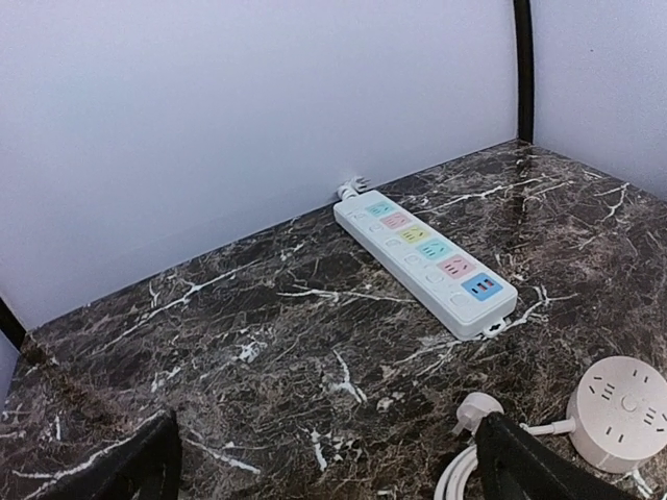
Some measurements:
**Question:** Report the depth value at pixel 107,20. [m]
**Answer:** 0.367

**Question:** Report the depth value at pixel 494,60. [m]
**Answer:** 0.647

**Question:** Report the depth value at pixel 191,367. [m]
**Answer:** 0.369

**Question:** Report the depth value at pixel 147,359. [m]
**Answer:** 0.387

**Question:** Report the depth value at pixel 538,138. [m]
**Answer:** 0.760

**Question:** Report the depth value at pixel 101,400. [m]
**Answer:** 0.342

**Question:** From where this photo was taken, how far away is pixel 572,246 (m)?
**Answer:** 0.400

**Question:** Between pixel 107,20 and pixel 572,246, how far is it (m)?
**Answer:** 0.716

